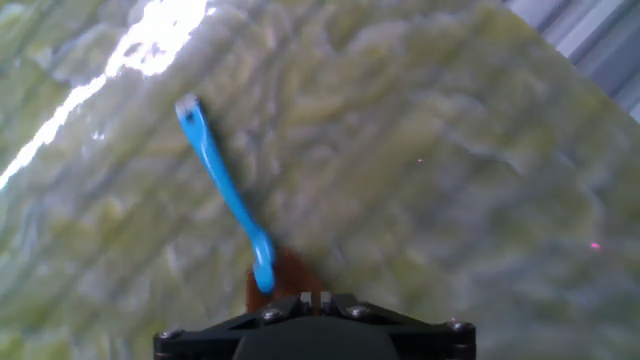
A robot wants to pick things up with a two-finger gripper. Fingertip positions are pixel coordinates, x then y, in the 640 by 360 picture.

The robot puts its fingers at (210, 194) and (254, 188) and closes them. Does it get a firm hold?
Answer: Yes

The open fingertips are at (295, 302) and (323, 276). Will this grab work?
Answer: No

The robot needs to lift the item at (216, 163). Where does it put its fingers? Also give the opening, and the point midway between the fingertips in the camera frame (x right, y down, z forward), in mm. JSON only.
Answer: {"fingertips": [[224, 213], [255, 192]], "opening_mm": 35, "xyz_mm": [-76, 25, 412]}

